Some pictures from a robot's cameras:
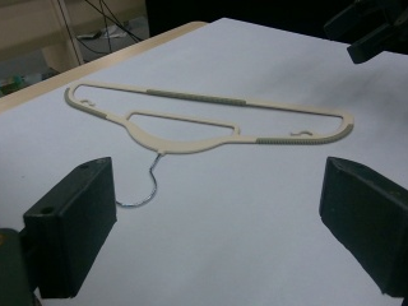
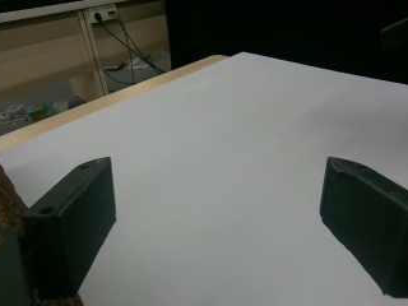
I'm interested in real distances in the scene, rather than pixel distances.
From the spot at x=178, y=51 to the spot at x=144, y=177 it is 131 cm.
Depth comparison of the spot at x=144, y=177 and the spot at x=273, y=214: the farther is the spot at x=144, y=177.
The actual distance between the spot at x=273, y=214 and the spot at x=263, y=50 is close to 113 cm.
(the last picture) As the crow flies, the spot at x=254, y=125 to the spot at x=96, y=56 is 148 cm.
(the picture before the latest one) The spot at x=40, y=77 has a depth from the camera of 180 cm.
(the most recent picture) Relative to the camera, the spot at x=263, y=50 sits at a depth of 127 cm.
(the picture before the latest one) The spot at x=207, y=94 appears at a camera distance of 41 cm.
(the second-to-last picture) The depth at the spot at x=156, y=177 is 29 cm.
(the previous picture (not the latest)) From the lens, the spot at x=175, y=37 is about 64 cm away.
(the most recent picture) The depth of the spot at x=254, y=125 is 43 cm.
